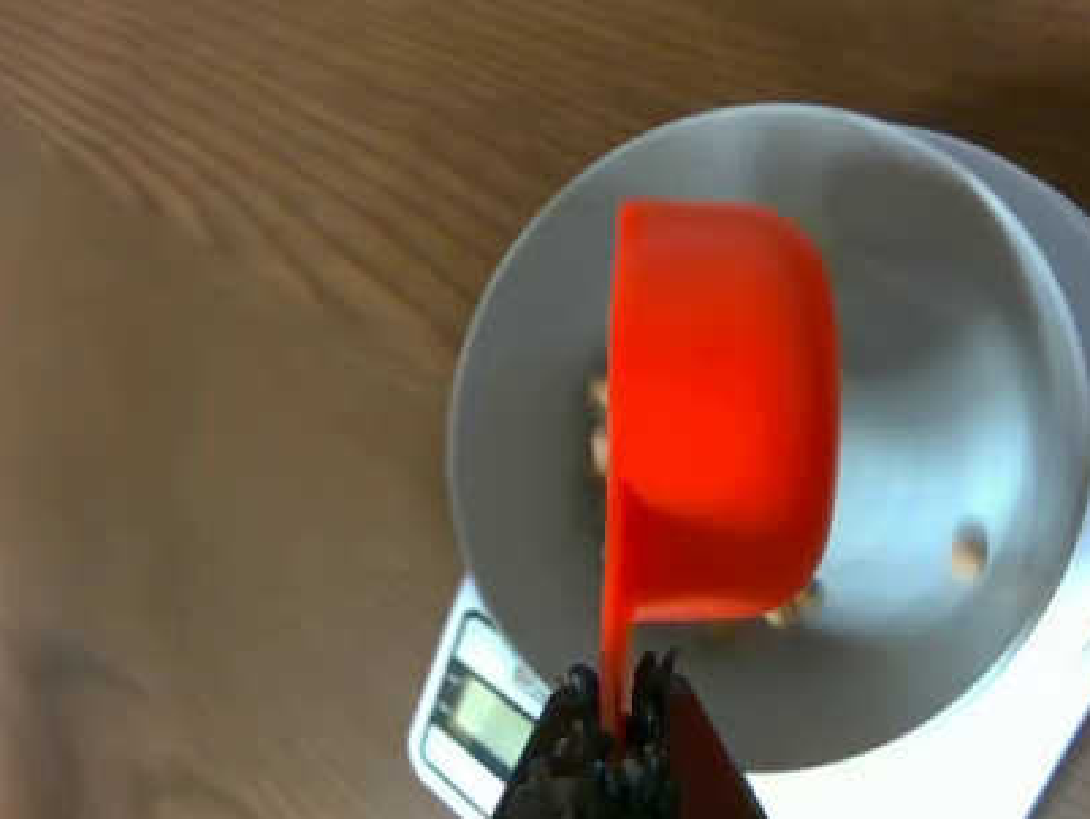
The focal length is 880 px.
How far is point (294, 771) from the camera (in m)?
0.317
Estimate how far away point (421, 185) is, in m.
0.308
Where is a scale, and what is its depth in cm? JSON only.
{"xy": [939, 793], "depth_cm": 19.0}
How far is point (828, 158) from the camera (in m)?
0.157
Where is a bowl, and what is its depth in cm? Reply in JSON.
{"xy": [963, 372], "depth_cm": 17.4}
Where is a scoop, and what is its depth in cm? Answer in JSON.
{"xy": [722, 378], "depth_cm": 9.7}
